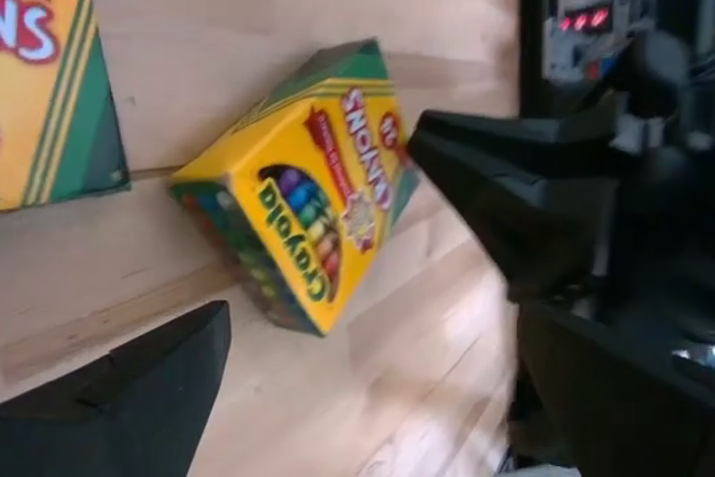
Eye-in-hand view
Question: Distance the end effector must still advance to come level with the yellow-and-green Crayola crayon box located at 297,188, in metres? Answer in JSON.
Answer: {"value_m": 0.044}

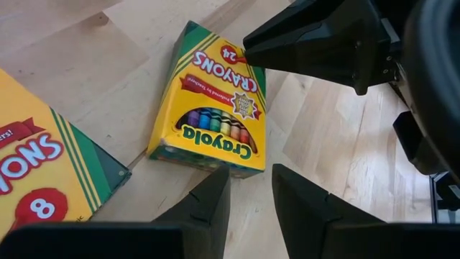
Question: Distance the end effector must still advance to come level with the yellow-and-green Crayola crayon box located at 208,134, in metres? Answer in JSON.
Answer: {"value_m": 0.039}

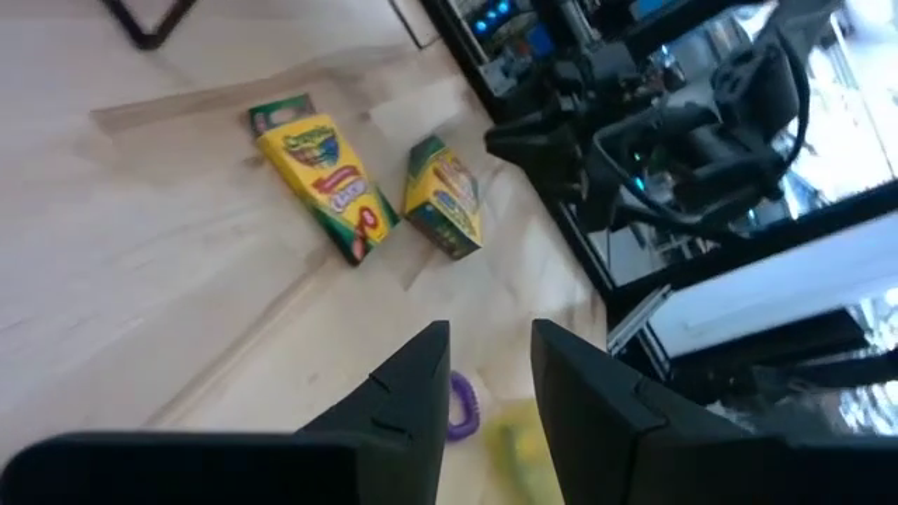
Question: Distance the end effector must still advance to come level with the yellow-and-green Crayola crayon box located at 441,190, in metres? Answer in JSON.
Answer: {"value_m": 0.290}

